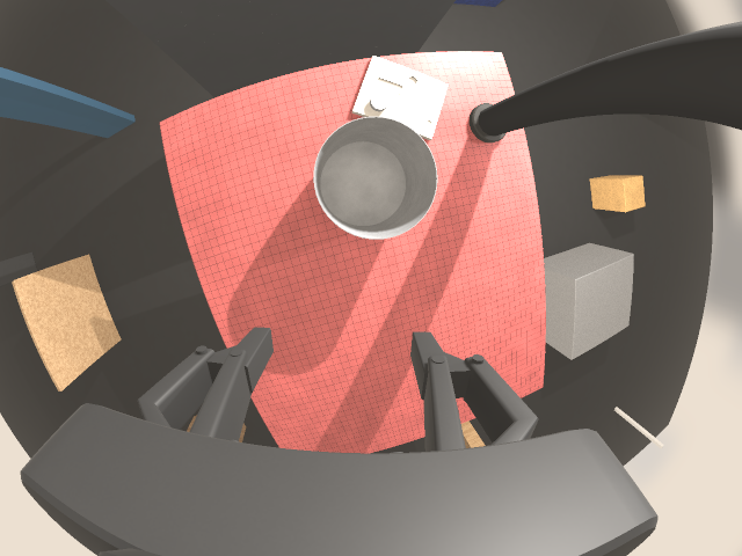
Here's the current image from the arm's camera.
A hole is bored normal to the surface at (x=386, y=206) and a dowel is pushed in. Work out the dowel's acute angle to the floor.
About 90 degrees

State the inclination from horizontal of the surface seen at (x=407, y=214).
About 88 degrees

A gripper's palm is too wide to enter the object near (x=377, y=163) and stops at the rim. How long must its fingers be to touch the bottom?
About 0.16 meters

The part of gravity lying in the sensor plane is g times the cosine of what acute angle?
About 73 degrees

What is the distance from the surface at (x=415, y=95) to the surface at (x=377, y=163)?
About 0.17 meters

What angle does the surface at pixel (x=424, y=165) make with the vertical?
About 1 degree

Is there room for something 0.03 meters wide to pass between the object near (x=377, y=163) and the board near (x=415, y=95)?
Yes

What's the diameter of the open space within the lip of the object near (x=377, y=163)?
About 0.18 meters

